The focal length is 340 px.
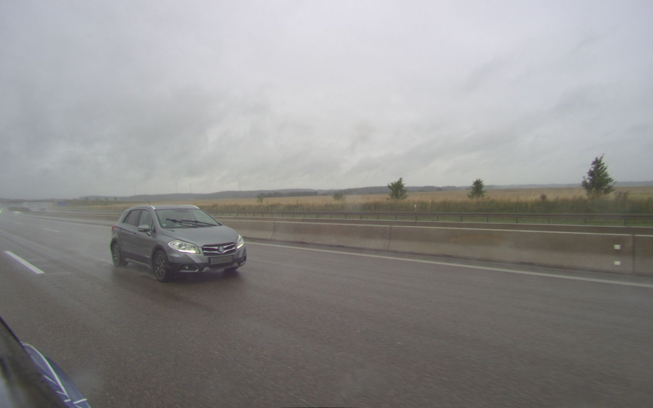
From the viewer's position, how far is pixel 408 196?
41.8m

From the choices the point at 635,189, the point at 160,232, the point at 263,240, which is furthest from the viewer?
the point at 635,189

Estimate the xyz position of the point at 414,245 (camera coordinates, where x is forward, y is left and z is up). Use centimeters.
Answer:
(1059, -289, -129)

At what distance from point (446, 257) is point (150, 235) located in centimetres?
809

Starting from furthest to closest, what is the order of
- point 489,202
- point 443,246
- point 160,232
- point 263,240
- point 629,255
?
point 489,202 → point 263,240 → point 443,246 → point 160,232 → point 629,255

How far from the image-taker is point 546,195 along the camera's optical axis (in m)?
26.3

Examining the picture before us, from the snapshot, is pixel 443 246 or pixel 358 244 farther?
pixel 358 244

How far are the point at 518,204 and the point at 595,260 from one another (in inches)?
886

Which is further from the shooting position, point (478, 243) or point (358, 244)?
point (358, 244)

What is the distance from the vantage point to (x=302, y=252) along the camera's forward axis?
11033 mm

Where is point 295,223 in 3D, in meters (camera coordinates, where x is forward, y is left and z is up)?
(14.33, 1.11, -0.87)

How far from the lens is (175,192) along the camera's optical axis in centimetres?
908

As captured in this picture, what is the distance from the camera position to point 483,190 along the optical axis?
35132 millimetres

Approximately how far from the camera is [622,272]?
729cm

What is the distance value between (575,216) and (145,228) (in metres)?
25.3

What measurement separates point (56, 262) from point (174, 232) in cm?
368

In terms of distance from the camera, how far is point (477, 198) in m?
30.4

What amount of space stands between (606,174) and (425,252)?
89.1ft

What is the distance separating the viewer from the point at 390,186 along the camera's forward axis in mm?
42418

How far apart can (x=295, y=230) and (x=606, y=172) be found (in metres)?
28.1

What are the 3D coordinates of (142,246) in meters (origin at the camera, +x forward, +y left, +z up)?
(8.64, 4.55, -1.09)

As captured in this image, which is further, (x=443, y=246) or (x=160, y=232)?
(x=443, y=246)

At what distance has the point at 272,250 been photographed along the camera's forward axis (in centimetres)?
1143
